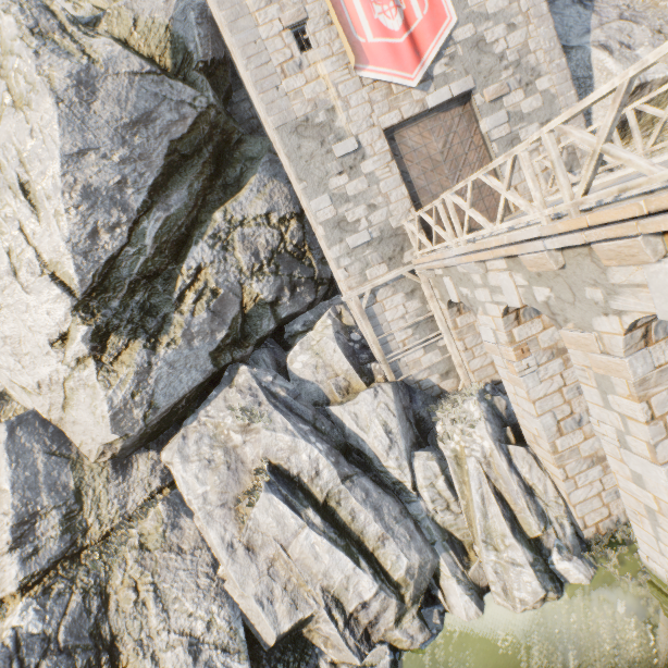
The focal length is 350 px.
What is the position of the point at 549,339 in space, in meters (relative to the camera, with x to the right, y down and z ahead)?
(5.01, 0.14, 8.12)

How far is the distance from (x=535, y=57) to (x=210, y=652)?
1899 centimetres

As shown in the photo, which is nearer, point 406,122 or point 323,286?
point 406,122

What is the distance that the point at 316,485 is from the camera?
9569mm

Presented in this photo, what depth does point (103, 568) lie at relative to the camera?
9547 millimetres

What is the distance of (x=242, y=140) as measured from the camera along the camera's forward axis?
12571mm

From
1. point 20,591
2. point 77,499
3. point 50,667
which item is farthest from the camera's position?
point 77,499

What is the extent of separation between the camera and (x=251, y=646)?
9196 millimetres

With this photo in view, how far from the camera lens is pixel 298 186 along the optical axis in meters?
10.7

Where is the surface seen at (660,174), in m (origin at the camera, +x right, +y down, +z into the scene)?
(3.05, -1.48, 3.28)

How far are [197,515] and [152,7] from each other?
53.4ft

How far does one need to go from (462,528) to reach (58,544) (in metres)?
11.5

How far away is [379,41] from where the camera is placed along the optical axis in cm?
1005

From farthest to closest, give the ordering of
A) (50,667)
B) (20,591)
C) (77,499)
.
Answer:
(77,499)
(20,591)
(50,667)

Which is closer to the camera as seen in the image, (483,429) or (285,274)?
(483,429)

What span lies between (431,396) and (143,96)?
43.3ft

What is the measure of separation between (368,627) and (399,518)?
8.89ft

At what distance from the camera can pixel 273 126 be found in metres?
10.3

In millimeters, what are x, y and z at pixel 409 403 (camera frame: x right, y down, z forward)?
(2462, 2247, 11336)

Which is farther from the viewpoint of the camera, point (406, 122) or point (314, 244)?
point (314, 244)

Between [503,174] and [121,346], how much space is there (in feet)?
42.3

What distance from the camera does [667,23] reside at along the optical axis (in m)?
10.9

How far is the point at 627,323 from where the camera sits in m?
4.72
